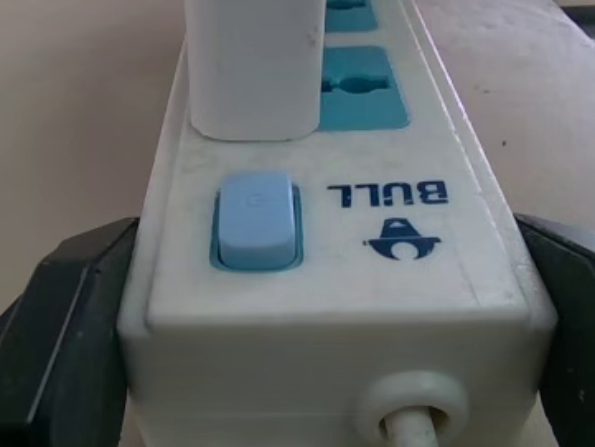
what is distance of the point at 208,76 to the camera 0.106 meters
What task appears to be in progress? The gripper appears to be positioned around a power strip, possibly to grasp it or operate it.
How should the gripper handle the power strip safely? It should hold the strip by its outer casing and avoid pulling on the cord.
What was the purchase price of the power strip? The photo cannot show that.
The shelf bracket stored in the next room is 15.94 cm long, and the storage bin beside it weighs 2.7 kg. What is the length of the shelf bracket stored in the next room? The shelf bracket is 15.94 cm long.
